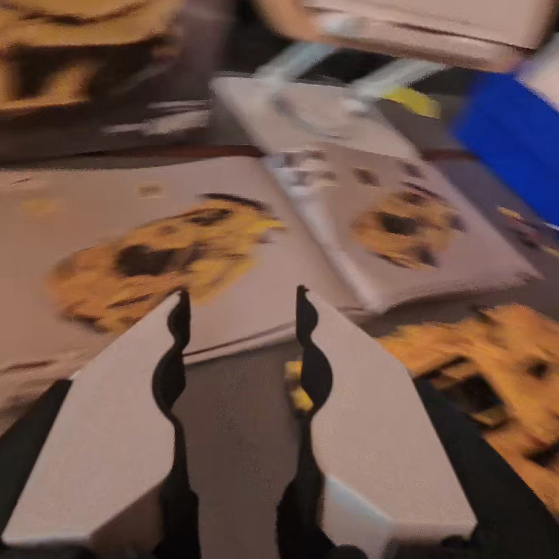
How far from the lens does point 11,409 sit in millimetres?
201

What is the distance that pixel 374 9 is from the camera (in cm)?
38.0

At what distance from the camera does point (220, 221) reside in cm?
34.5

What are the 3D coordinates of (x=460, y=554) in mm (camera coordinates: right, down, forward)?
(26, 41, 58)

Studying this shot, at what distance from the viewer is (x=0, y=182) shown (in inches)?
11.66

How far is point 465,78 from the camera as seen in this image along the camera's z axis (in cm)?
120.2

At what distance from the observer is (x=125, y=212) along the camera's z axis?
0.321 meters

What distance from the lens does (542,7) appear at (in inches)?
19.25

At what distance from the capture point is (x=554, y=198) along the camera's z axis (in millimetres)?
565

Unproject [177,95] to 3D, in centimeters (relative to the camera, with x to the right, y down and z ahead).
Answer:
(-9.2, -15.3, 37.7)

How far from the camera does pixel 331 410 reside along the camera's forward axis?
83 mm
